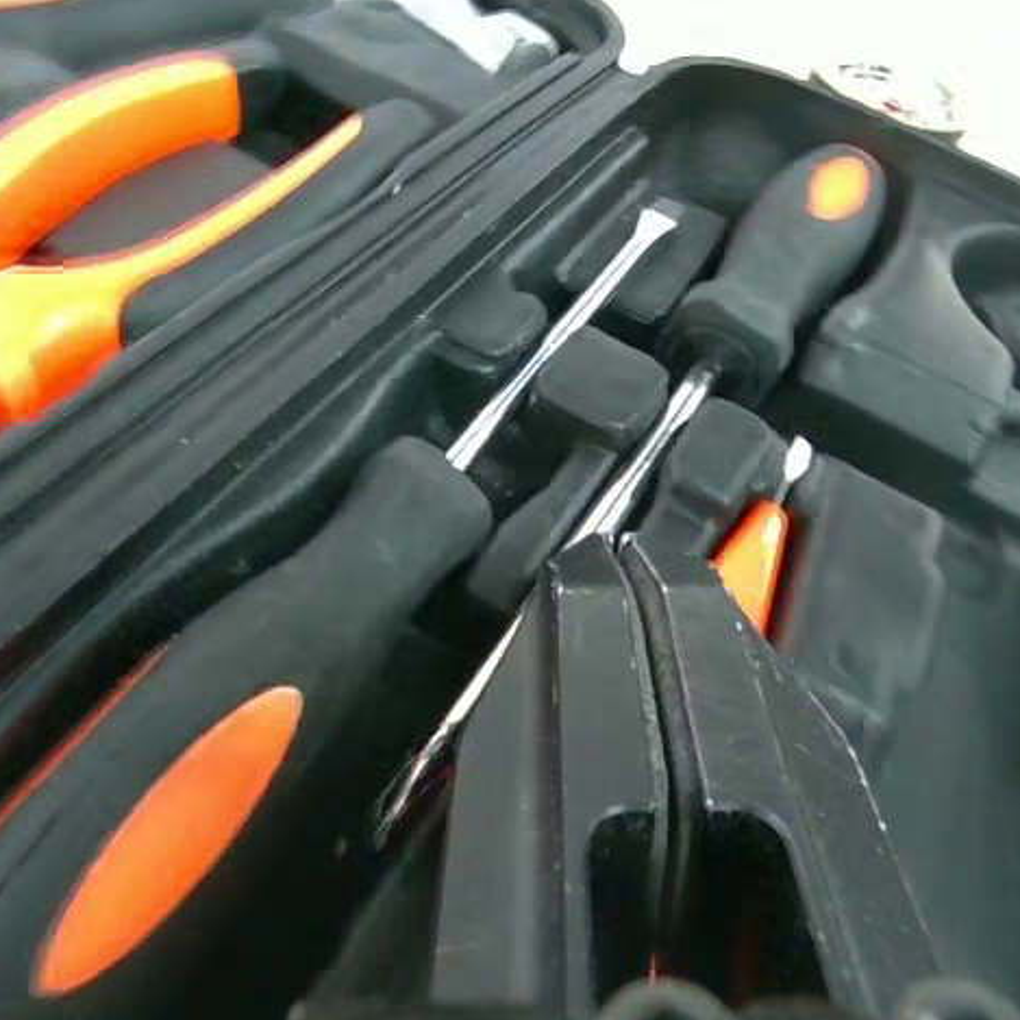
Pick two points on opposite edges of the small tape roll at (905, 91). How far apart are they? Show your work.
Physical size ≈ 3.2 cm
Edges: (841, 63), (959, 115)
Size in the image = √((959 - 841)² + (115 - 63)²) = 129 px
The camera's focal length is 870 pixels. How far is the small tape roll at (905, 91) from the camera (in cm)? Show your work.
Distance = focal length · physical size / size in the image = 870 · 3.2 / 129 = 21.6 cm
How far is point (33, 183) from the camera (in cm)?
12.3
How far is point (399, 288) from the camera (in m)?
0.124
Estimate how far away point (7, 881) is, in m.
0.069
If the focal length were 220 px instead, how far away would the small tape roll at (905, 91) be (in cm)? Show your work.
Distance = focal length · physical size / size in the image = 220 · 3.2 / 129 = 5.5 cm
